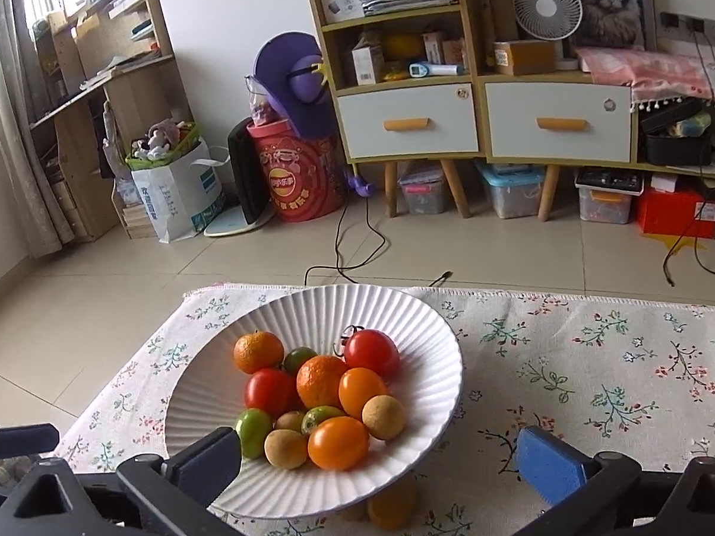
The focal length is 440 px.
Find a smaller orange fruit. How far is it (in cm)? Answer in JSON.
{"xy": [338, 445], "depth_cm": 23.5}
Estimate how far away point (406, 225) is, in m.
1.226
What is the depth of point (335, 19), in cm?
93.4
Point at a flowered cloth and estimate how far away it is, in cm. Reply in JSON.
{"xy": [664, 386], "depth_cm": 26.8}
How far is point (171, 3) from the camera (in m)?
1.196
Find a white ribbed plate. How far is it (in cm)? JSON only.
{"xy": [315, 317], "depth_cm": 35.7}
